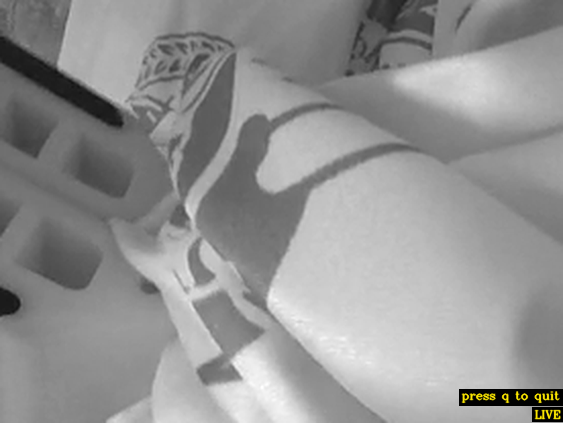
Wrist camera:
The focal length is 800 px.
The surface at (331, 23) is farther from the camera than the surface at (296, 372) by 9.3 centimetres.
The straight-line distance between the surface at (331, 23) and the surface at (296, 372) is 11.1 centimetres.
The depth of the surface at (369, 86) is 10.4 centimetres.
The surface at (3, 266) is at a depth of 11.3 centimetres.
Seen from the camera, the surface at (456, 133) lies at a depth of 9.8 centimetres.
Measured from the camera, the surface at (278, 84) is 9.9 centimetres away.
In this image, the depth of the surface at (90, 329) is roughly 11.4 centimetres.
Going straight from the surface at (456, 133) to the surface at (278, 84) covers 2.3 centimetres.
